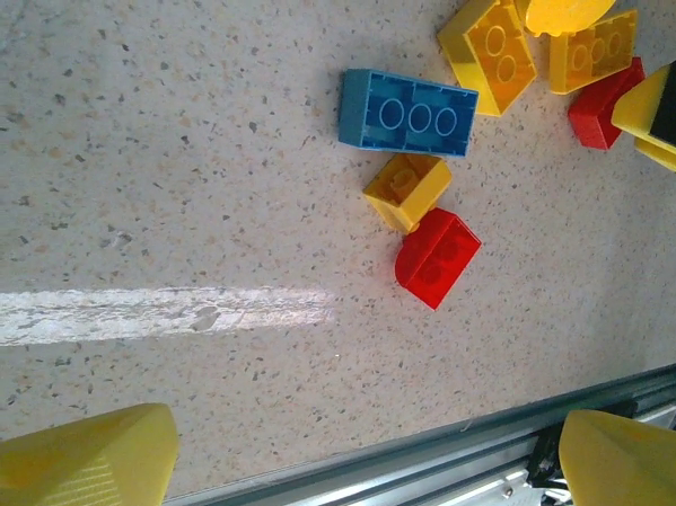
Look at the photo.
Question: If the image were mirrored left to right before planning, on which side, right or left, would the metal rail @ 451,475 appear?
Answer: left

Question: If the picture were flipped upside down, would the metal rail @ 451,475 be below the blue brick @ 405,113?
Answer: no

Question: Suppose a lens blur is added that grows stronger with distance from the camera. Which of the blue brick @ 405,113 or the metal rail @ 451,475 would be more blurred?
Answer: the metal rail

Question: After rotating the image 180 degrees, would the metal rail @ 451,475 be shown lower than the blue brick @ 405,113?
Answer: no

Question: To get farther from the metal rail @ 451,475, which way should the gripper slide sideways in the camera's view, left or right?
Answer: left

